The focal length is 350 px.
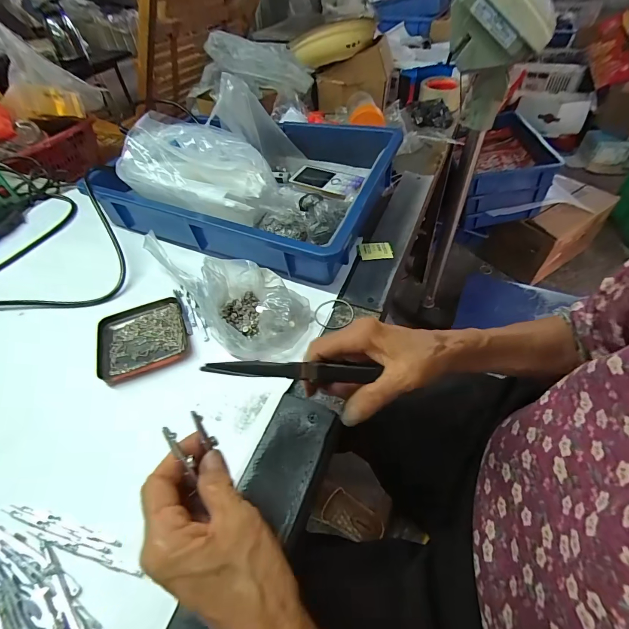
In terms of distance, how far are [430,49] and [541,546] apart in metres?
1.508

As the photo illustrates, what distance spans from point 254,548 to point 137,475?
18.7 centimetres

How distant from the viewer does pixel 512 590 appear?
0.240m

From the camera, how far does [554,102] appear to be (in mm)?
2021

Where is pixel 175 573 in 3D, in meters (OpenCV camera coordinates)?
(-0.066, 0.123, 0.164)

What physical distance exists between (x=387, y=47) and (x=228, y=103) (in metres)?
0.480

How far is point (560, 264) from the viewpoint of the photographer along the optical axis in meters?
1.405

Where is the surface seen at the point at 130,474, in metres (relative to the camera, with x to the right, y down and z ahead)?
(-0.167, 0.144, 0.313)

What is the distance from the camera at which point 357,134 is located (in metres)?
0.562

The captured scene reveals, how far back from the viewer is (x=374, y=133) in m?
0.546

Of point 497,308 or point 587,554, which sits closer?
point 587,554

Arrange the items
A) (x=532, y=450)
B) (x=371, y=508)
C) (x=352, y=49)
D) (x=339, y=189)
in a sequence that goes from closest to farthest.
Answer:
(x=532, y=450) < (x=339, y=189) < (x=352, y=49) < (x=371, y=508)

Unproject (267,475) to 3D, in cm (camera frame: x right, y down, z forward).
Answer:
(-4.0, 13.5, 29.1)

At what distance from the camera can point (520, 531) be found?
0.810 feet

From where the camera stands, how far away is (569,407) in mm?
245

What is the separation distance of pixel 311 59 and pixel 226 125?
39.6 cm

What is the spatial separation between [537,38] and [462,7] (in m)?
0.121

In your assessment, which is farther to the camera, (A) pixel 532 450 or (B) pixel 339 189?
(B) pixel 339 189

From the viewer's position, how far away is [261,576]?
171 millimetres

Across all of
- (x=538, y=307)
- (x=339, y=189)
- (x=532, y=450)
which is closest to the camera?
(x=532, y=450)

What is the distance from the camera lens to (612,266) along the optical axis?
1376 millimetres

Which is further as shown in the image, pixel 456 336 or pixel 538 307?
pixel 538 307

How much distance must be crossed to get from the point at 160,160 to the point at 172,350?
262 millimetres
